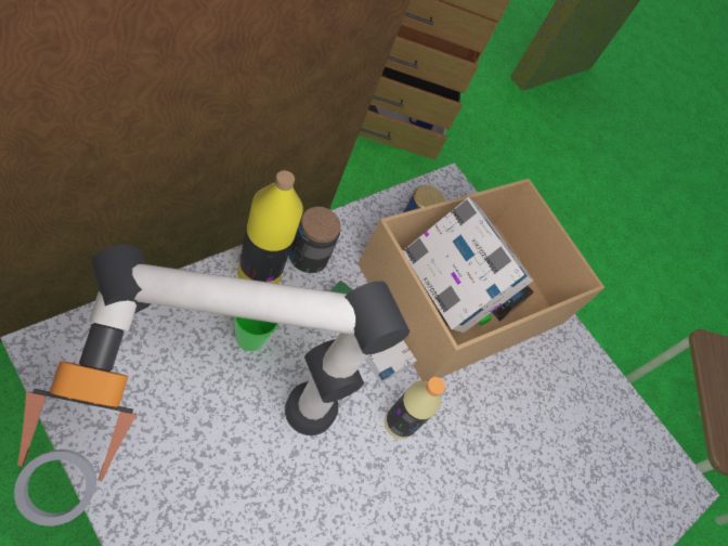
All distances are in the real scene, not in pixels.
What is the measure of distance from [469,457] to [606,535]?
308 millimetres

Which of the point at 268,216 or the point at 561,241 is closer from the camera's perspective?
the point at 268,216

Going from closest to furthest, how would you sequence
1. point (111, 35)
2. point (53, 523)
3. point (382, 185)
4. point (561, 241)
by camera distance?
1. point (53, 523)
2. point (111, 35)
3. point (561, 241)
4. point (382, 185)

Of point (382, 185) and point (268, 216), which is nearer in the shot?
point (268, 216)

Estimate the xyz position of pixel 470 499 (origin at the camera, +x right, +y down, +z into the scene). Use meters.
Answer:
(0.200, 0.425, 1.210)

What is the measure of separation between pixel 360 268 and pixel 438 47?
1424mm

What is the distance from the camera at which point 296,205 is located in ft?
3.697

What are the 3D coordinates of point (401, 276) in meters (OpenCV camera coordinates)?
(0.073, 0.007, 1.267)

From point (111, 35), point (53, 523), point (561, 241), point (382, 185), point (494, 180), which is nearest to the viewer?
point (53, 523)

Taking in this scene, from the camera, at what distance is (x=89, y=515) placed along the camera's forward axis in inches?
40.77

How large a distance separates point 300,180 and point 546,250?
0.856 metres

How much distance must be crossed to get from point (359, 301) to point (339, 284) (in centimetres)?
44.7

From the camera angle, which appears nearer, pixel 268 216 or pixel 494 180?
pixel 268 216

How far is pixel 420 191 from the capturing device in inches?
56.13

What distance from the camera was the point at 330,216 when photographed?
1297mm

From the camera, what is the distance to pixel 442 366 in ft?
4.052

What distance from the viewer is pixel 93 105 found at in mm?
1303

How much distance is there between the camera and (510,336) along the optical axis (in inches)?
51.40

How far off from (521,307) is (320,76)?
75.6cm

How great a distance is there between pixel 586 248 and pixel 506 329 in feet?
5.020

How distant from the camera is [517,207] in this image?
1504mm

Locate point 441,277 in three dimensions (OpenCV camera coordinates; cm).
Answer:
(15.1, 0.9, 126.5)

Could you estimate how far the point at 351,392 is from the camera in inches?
41.87
